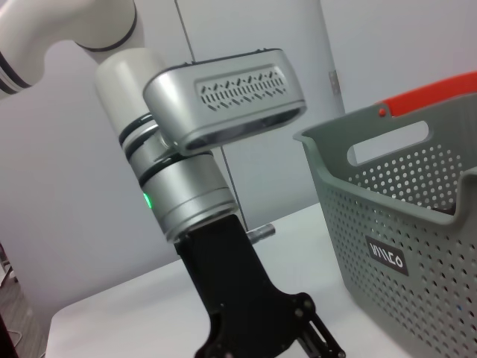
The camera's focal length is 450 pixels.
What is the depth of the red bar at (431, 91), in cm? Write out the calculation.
Real size ≈ 2.4 cm
Endpoints: (429, 84), (434, 103)
Size in pixels = √((434 − 429)² + (103 − 84)²) = 20 px
Depth = focal length × real size ÷ size in pixels = 450 × 2.4 ÷ 20 = 54.0 cm
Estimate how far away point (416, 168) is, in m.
0.566
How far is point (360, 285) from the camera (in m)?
0.466
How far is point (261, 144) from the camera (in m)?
0.881
